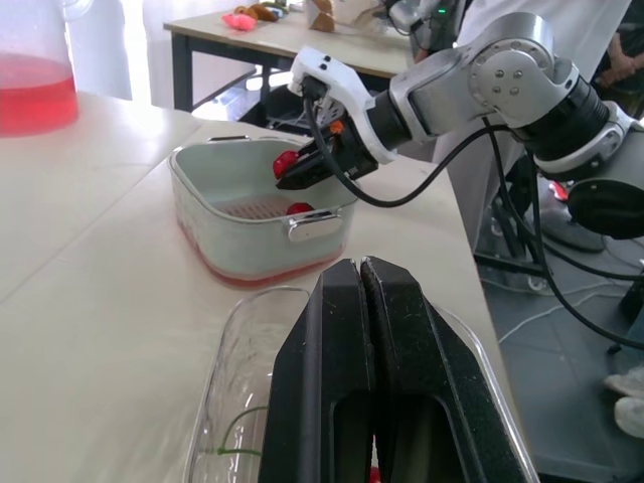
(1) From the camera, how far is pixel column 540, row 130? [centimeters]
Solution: 29
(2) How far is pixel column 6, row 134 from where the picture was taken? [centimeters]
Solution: 49
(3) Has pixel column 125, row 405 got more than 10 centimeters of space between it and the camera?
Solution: yes
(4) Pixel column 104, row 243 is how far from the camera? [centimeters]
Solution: 36
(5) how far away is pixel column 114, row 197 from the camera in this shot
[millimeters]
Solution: 424
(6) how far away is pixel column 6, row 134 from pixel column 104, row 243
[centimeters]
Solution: 27
